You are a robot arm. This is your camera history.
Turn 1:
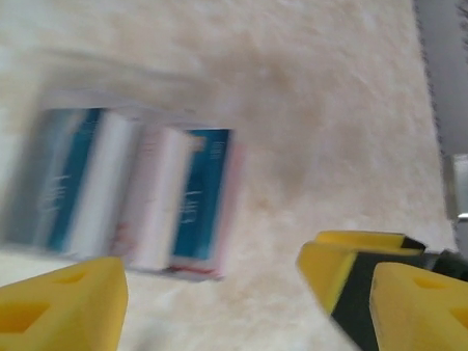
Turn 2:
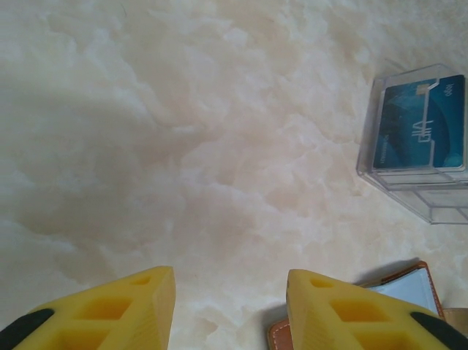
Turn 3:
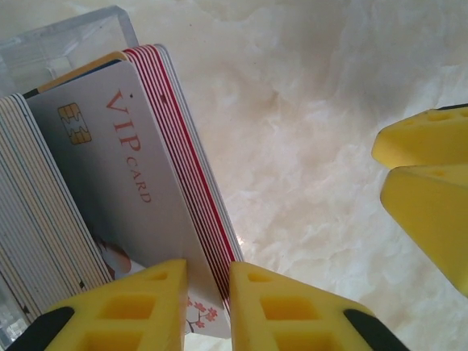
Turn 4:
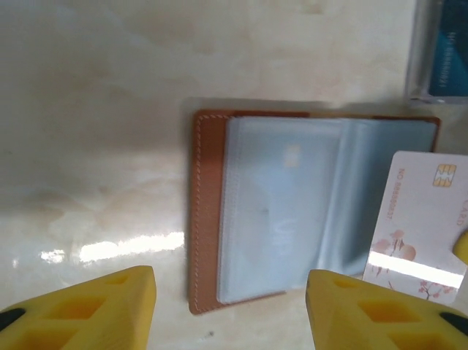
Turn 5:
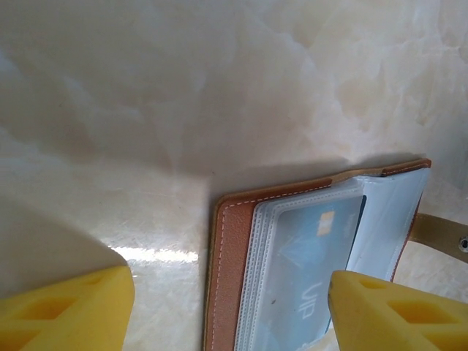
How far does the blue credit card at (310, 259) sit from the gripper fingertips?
about 5.0 cm
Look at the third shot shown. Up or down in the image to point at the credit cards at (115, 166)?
up
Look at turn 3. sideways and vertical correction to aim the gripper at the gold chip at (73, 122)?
3.6 cm to the left; 4.4 cm up
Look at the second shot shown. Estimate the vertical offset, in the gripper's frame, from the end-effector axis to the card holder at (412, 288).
9.2 cm down
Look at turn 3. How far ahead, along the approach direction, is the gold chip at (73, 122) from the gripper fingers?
about 0.9 cm
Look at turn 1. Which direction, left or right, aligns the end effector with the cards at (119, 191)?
left
